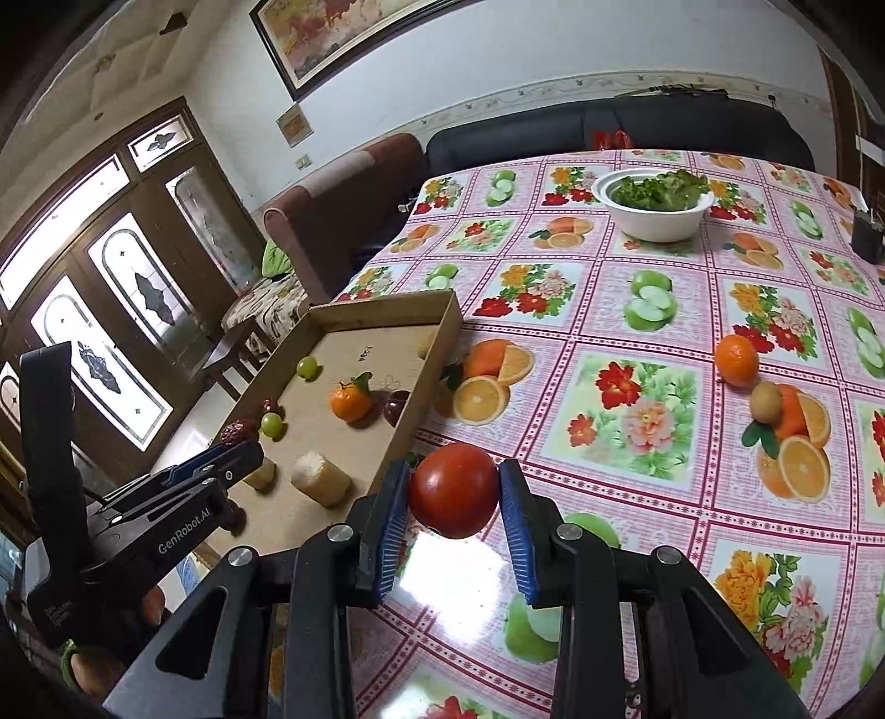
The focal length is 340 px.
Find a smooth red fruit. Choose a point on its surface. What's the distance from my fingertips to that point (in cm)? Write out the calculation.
Where the fingertips would meet: pixel (454, 474), depth ≈ 12.9 cm
Smooth red fruit: pixel (456, 485), depth ≈ 10.7 cm
Forward = object depth - fingertip depth = 10.7 - 12.9 = -2.2 cm
Right of the fingertips ≈ 0.0 cm
Down from the fingertips ≈ -0.3 cm
Straight-line distance = √(forward² + right² + down²) = √((-2.2)² + 0.0² + (-0.3)²) = 2.2 cm
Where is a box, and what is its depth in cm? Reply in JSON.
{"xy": [366, 335], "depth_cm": 37.0}
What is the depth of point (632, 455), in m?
0.183
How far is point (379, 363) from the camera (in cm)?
32.5
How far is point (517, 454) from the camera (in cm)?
21.5
